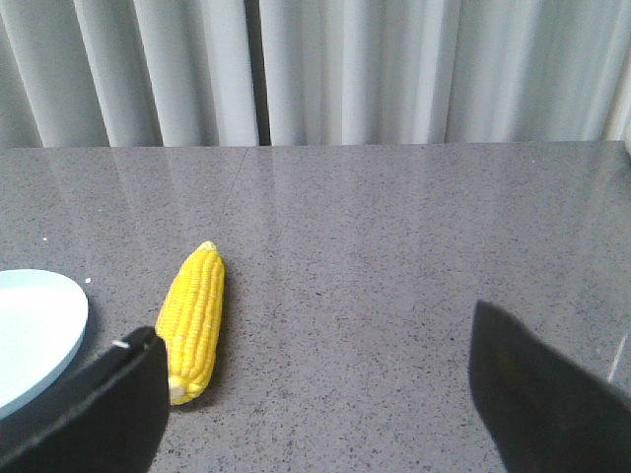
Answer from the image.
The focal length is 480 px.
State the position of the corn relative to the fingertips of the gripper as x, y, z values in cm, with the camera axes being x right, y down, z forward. (-9.6, 4.0, 25.5)
